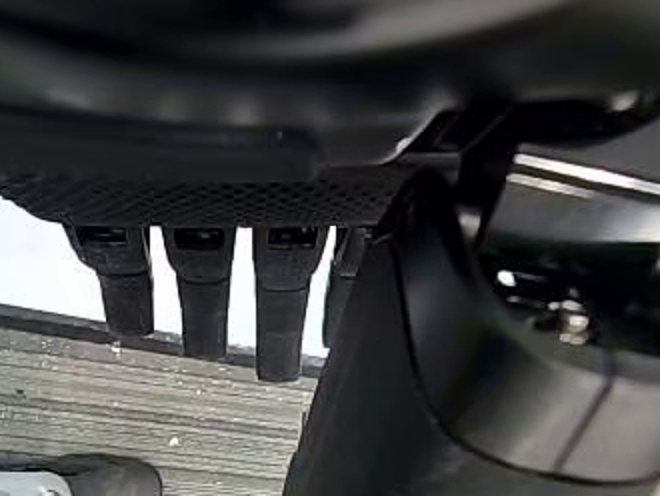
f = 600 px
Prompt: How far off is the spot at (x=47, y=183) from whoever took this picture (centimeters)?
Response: 7.6

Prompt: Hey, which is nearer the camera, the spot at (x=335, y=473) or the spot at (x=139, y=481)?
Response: spot at (x=335, y=473)

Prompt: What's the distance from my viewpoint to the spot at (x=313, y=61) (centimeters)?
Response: 5.5

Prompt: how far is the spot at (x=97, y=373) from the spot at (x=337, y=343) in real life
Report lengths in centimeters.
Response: 53.2

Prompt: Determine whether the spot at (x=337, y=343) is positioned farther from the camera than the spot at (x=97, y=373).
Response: No

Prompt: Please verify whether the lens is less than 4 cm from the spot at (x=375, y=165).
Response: No

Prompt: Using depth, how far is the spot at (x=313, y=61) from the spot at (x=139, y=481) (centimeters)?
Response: 55.1

